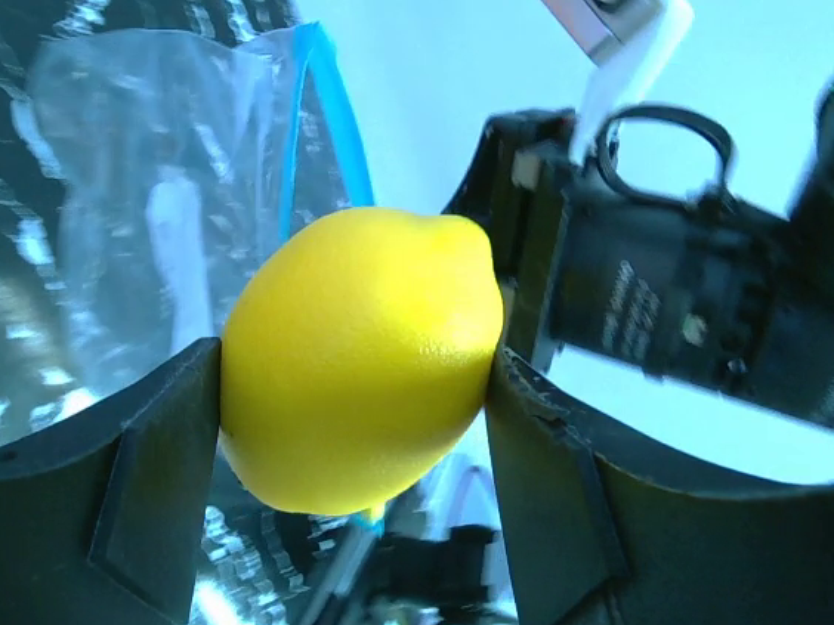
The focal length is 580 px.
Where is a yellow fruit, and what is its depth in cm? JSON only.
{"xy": [363, 333], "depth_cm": 12.1}
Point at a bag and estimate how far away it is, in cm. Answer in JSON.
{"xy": [188, 152], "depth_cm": 45.7}
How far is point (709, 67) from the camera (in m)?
0.535
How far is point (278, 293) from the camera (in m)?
0.130
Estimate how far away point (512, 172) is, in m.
0.177
